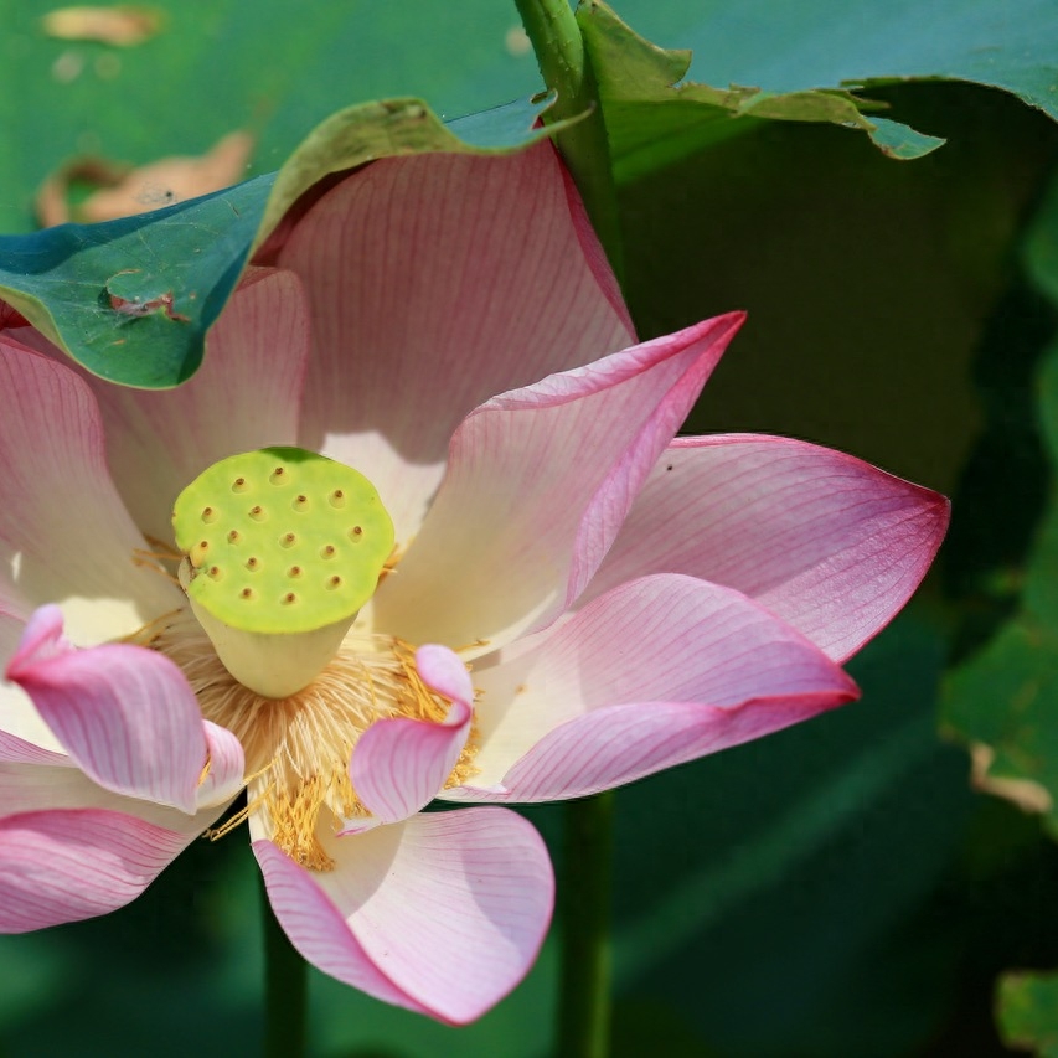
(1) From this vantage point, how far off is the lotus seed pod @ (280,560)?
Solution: Roughly 39.9 cm.
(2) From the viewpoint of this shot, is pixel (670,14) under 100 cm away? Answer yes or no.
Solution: yes
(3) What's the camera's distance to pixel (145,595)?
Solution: 42.6 cm.
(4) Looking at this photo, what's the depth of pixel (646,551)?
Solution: Somewhere near 39.9 cm.
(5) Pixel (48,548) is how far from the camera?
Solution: About 41.3 cm.
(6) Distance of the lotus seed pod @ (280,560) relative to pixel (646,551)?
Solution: approx 6.3 cm
